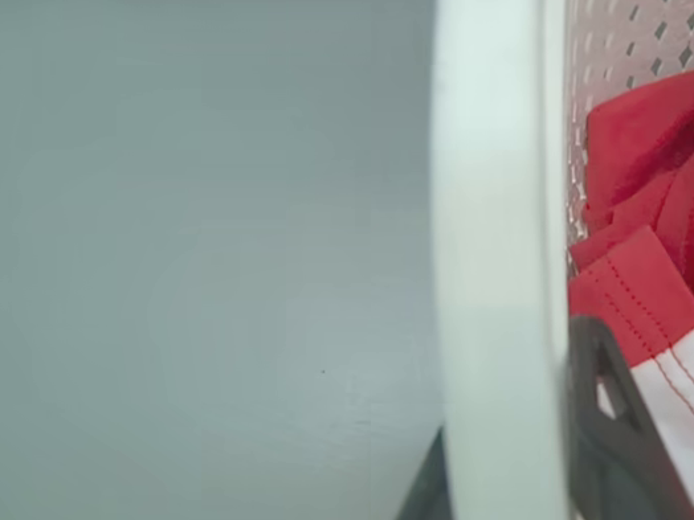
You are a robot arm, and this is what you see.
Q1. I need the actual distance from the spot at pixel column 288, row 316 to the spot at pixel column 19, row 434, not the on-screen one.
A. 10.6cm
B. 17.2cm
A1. A.

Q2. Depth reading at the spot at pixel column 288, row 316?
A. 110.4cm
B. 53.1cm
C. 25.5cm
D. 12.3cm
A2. C.

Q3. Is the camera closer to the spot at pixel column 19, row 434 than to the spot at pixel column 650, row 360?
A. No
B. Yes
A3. A.

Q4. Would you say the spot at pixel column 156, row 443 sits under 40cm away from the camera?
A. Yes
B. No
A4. A.

